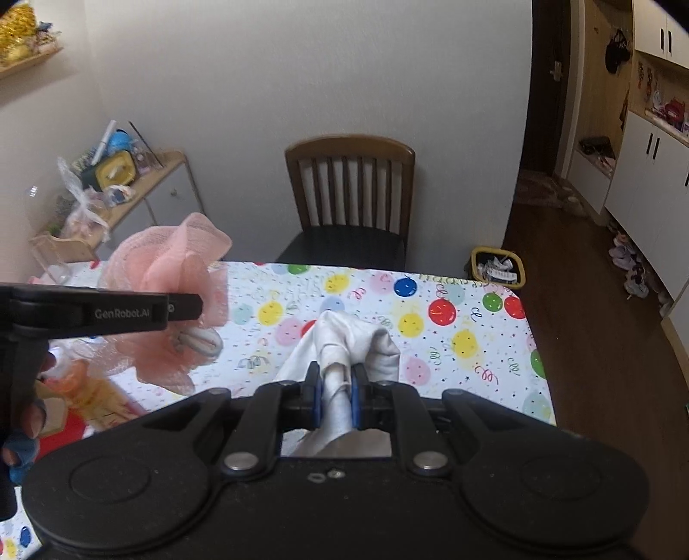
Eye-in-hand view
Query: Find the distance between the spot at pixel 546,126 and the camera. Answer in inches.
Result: 78.3 inches.
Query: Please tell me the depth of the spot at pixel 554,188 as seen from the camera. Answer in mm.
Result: 2110 millimeters.
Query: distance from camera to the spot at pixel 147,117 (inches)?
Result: 37.7 inches.
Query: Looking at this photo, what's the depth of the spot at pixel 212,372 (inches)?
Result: 16.4 inches.
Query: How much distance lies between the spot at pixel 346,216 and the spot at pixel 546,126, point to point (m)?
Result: 2.179 meters.
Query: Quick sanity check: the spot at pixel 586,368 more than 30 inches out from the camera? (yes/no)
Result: Yes.
